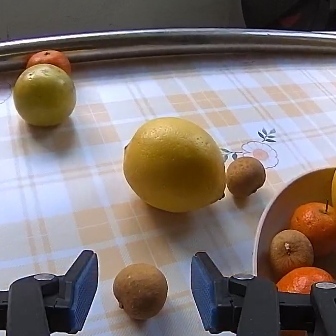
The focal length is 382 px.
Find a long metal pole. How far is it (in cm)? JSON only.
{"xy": [150, 40], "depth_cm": 35.9}
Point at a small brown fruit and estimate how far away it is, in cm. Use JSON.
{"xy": [139, 291], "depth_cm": 17.7}
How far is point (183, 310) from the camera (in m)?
0.19
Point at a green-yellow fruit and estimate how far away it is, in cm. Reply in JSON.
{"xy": [44, 95], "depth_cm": 25.8}
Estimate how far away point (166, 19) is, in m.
1.47
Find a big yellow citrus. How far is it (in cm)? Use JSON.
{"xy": [174, 164], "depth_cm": 20.7}
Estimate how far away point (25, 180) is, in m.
0.24
